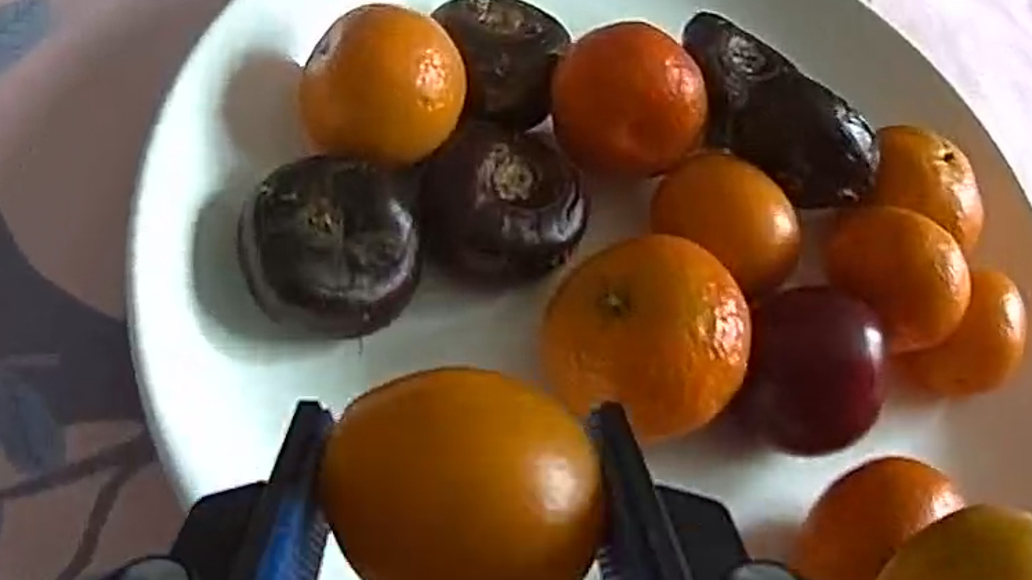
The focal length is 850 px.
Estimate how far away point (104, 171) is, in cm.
20.6
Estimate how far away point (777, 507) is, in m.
0.186
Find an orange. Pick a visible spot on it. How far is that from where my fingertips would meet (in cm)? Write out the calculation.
Where the fingertips would meet: pixel (454, 427), depth ≈ 13.1 cm
Orange: pixel (464, 506), depth ≈ 9.3 cm
Forward = object depth − fingertip depth = 9.3 − 13.1 = -3.8 cm
Right of the fingertips ≈ 0.1 cm
Down from the fingertips ≈ 0.0 cm
Total distance = √(forward² + right² + down²) = √((-3.8)² + 0.1² + 0.0²) = 3.8 cm
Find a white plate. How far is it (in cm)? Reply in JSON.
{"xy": [871, 55], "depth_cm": 25.5}
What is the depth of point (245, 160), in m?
0.194
